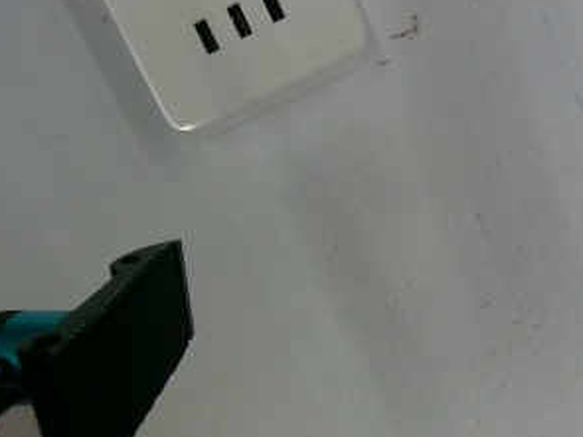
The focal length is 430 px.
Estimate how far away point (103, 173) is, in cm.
19.7
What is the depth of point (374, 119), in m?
0.198
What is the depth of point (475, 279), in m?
0.213
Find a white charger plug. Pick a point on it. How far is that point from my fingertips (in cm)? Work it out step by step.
Where the fingertips would meet: at (378, 261), depth: about 11.2 cm
White charger plug: at (234, 50), depth: about 16.1 cm
Forward = object depth - fingertip depth = 16.1 - 11.2 = 4.9 cm
Right of the fingertips: about -5.1 cm
Down from the fingertips: about -7.6 cm
Distance = sqrt(forward^2 + right^2 + down^2) = sqrt(4.9^2 + (-5.1)^2 + (-7.6)^2) = 10.4 cm
